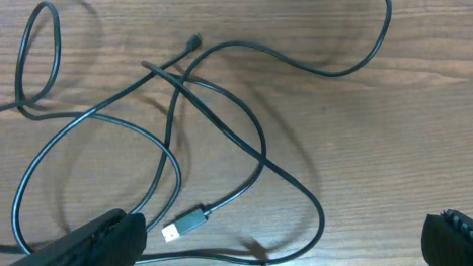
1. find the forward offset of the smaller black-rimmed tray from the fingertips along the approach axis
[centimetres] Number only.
Not found.
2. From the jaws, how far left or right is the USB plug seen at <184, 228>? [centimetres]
9.0 to the left
